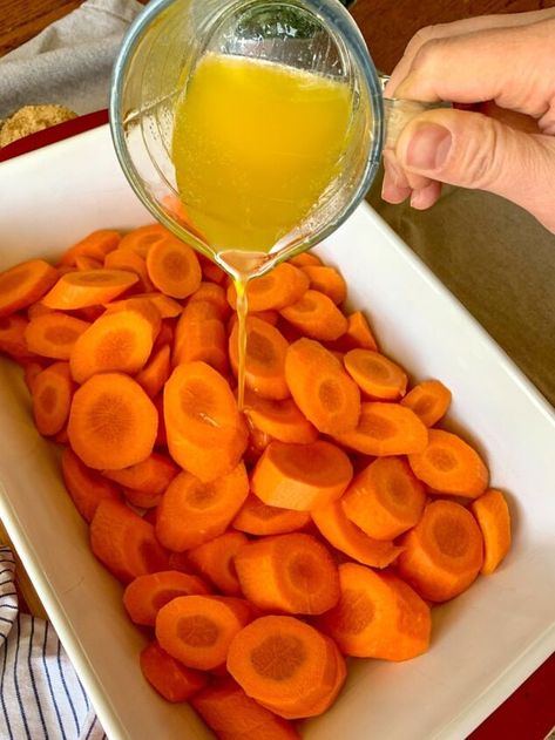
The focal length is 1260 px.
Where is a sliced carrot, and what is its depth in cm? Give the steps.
Pixel: (203, 421)
Edge pixels: (187, 362), (217, 476)
Apparent size = sqrt((217 - 187)^2 + (476 - 362)^2) = 118 px
Physical size: about 4.6 cm
Depth = focal length * physical size / apparent size = 1260 * 4.6 / 118 = 49.1 cm
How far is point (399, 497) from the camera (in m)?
0.490
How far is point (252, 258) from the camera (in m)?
0.457
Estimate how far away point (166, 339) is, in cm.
52.7
